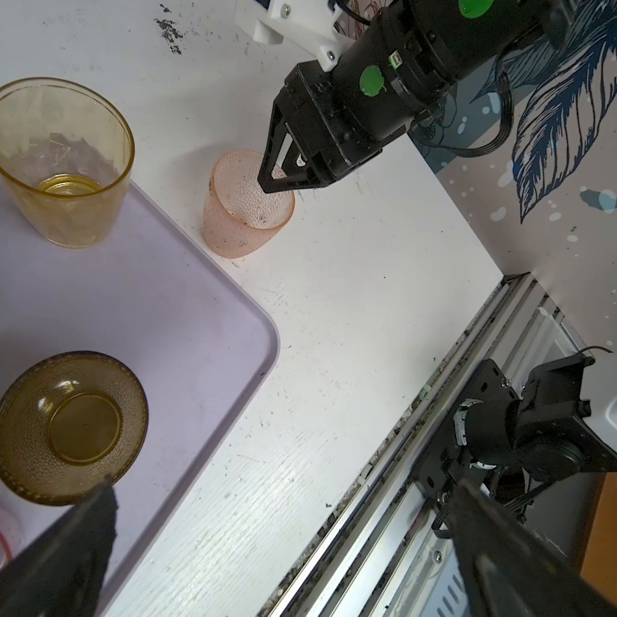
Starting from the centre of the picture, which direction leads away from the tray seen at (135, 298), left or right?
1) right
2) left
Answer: 1)
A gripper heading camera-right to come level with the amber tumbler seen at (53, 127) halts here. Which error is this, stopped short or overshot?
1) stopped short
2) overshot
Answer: 2)
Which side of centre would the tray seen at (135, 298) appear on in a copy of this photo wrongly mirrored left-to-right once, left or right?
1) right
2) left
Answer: 1)
